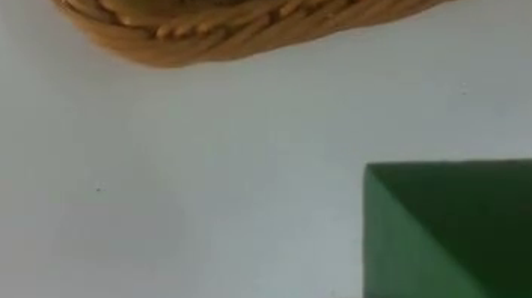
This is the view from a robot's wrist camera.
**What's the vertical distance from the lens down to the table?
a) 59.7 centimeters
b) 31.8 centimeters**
b)

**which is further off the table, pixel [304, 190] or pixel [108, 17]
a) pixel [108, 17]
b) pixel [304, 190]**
a)

